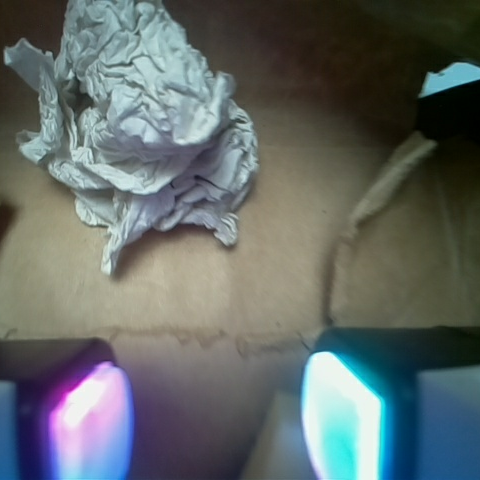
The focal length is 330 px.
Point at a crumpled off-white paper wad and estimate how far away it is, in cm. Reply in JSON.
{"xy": [144, 120], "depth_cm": 6.7}
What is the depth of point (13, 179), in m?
0.11
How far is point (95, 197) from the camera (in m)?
0.10
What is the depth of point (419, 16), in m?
0.07
